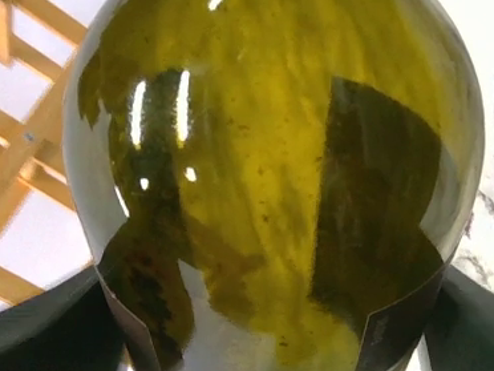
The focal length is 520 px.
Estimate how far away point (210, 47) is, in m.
0.068
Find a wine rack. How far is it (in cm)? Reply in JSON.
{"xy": [21, 149], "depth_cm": 40.7}
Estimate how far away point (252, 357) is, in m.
0.088
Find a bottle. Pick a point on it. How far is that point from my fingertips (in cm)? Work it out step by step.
Where the fingertips would meet: at (275, 261), depth ~ 14.9 cm
Bottle: at (272, 141), depth ~ 7.0 cm
Ahead = object depth - fingertip depth = 7.0 - 14.9 = -7.9 cm
Right of the fingertips ~ 0.3 cm
Down from the fingertips ~ -2.6 cm
Straight-line distance = sqrt(ahead**2 + right**2 + down**2) = sqrt((-7.9)**2 + 0.3**2 + (-2.6)**2) = 8.3 cm
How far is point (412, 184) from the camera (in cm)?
7.8
